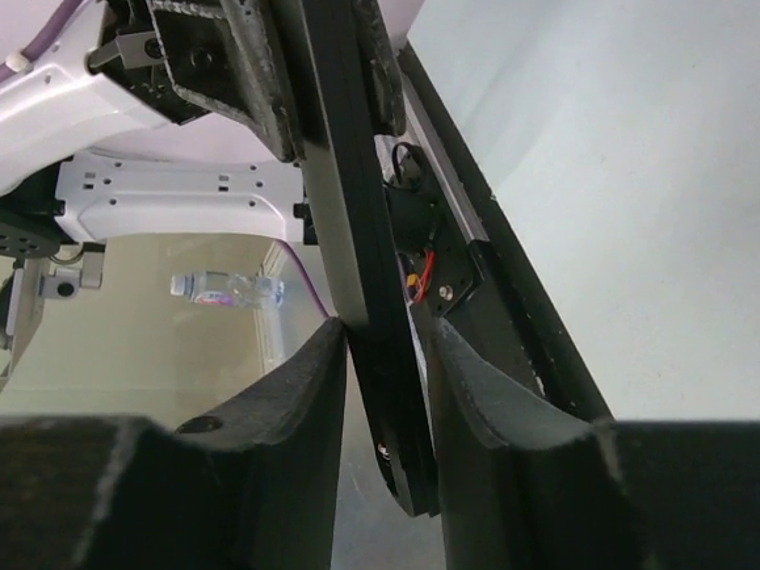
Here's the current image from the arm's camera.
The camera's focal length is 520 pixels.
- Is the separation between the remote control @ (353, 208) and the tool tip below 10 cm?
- yes
